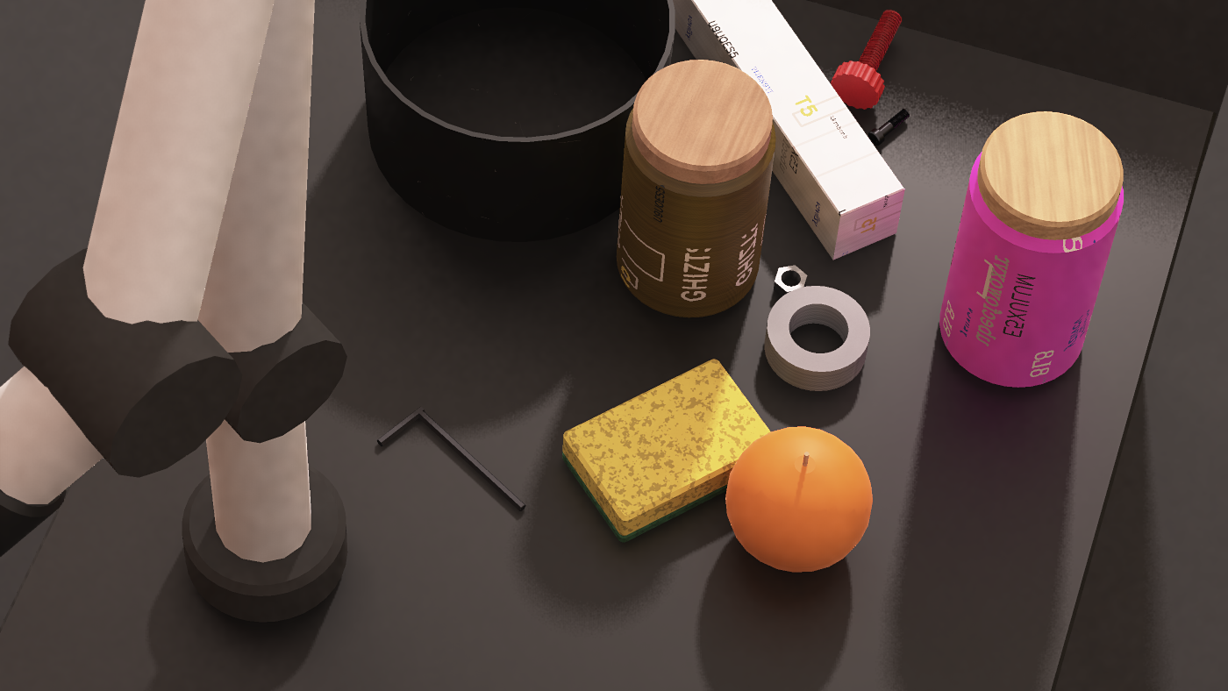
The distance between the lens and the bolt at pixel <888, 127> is 1.9 m.
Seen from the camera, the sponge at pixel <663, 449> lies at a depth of 1.8 m.
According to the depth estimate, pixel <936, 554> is 1.8 m from the camera.
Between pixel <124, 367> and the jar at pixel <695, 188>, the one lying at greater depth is the jar at pixel <695, 188>.
